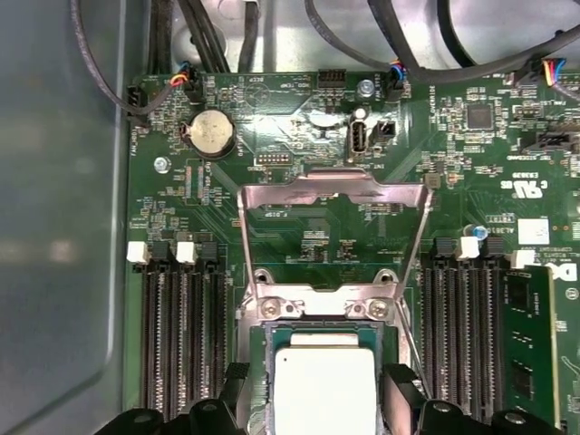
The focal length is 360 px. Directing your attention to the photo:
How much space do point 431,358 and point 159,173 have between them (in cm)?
14.8

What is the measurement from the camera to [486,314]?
6.05 inches

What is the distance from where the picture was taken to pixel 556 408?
12.3cm

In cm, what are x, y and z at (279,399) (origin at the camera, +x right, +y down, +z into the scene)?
(-0.4, 7.5, 15.1)

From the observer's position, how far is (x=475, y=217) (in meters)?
0.161

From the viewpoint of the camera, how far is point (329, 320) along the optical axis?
15.5 cm

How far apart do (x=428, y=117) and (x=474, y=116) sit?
21 millimetres

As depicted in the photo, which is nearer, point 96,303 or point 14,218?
point 14,218

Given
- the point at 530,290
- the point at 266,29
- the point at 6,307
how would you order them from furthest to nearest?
1. the point at 266,29
2. the point at 530,290
3. the point at 6,307

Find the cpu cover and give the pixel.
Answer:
[332, 191]

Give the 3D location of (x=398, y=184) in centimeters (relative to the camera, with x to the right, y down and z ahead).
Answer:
(4.6, -1.6, 15.2)

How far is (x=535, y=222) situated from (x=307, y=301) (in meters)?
0.108

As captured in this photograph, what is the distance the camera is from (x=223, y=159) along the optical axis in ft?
0.545

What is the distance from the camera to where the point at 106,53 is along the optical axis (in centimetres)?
15.2

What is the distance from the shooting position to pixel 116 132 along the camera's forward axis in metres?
0.161

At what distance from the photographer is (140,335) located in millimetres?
159

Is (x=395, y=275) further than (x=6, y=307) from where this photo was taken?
Yes

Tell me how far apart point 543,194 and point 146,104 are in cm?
18.8
